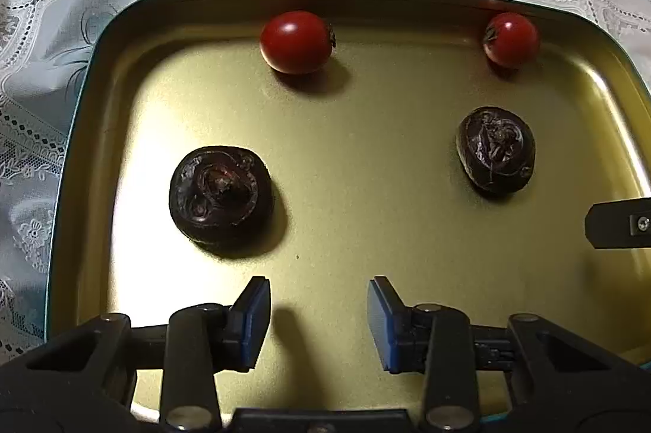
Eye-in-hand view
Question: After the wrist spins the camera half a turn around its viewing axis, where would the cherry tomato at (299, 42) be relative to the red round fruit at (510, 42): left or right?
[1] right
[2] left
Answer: [1] right

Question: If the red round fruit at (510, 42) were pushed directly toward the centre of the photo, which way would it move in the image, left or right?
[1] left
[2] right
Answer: [1] left

